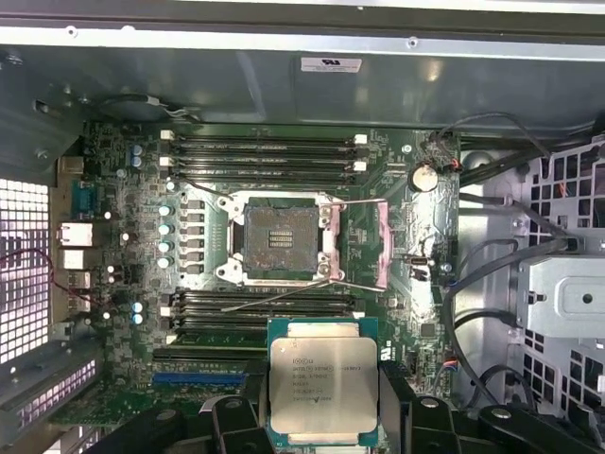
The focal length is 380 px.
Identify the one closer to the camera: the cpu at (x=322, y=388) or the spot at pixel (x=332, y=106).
The cpu at (x=322, y=388).

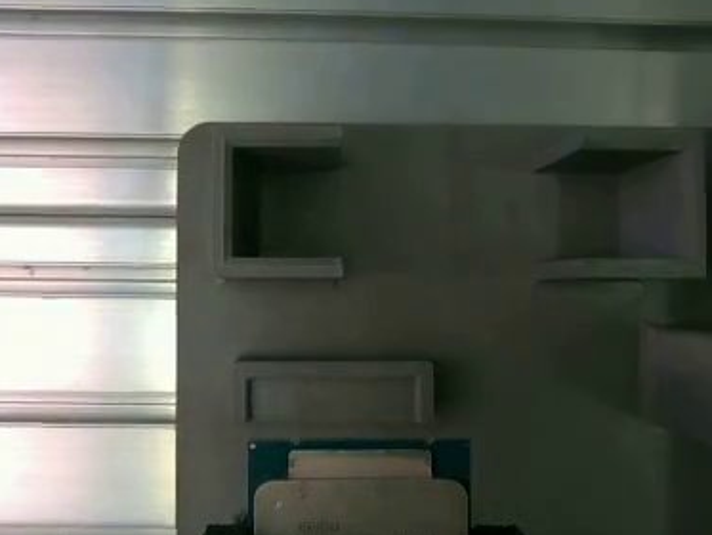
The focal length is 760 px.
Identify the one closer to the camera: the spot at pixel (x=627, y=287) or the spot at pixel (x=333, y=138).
The spot at pixel (x=333, y=138).

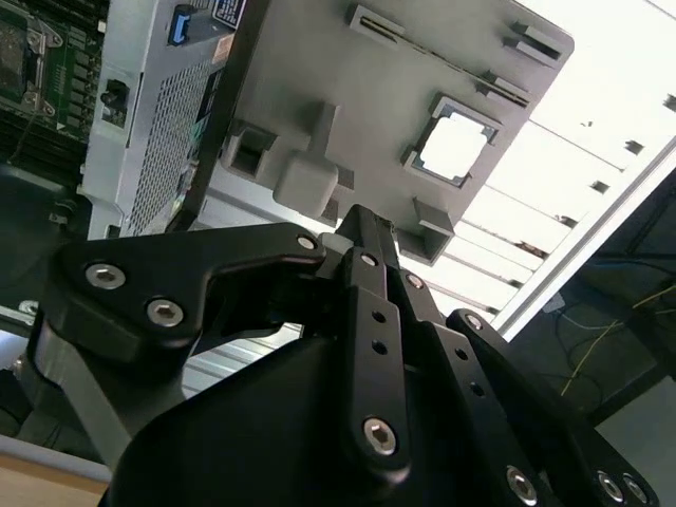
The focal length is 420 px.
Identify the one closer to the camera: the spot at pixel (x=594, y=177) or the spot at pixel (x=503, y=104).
The spot at pixel (x=503, y=104).

